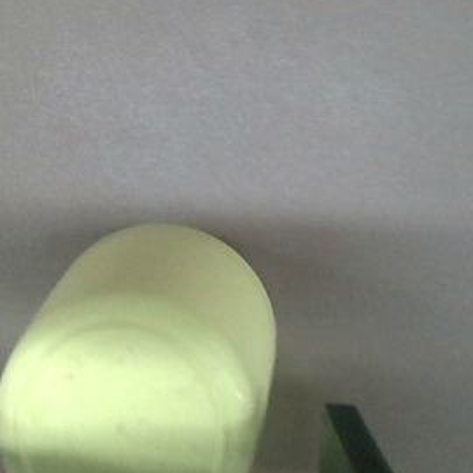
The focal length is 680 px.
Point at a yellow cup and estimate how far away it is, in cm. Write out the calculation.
Location: (135, 381)
Edges: (10, 355), (262, 418)
Apparent size = sqrt((262 - 10)^2 + (418 - 355)^2) = 260 px
Real size: about 5.5 cm
Distance = focal length * real size / apparent size = 680 * 5.5 / 260 = 14.4 cm
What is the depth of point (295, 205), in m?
0.219
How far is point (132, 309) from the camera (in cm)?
14.2
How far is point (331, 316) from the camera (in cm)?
21.8
